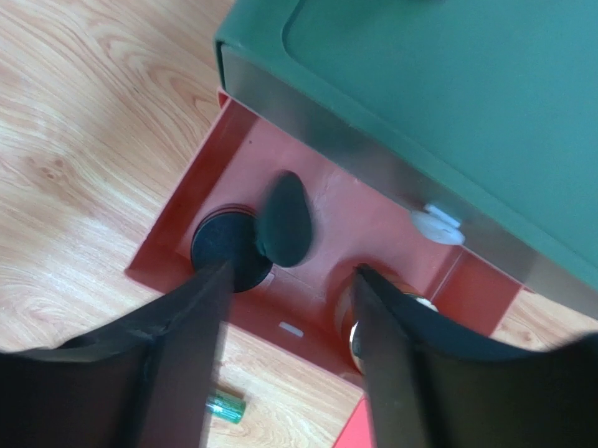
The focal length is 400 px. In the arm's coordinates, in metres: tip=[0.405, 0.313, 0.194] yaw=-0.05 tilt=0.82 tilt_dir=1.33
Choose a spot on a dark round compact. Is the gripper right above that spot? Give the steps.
Dark round compact: pixel (219, 238)
Where the gripper would land: (263, 244)
Gap right in the picture ≈ -0.023 m
Gap up in the picture ≈ 0.004 m
Picture right, in the arm's axes = (cos(yaw), sin(yaw)) = (cos(-0.05), sin(-0.05)) = (0.999, -0.050)
Picture up, in the arm's axes = (-sin(yaw), cos(yaw)) = (0.050, 0.999)
Move = gap right × picture right + gap up × picture up = -0.023 × (0.999, -0.050) + 0.004 × (0.050, 0.999) = (-0.023, 0.005) m
New position = tip + move = (0.405, 0.313) + (-0.023, 0.005) = (0.382, 0.318) m
Length of the move = √((-0.023)² + 0.005²) = 0.024 m
Lined up (within 0.02 m)? 0.024 ≥ 0.02, so no
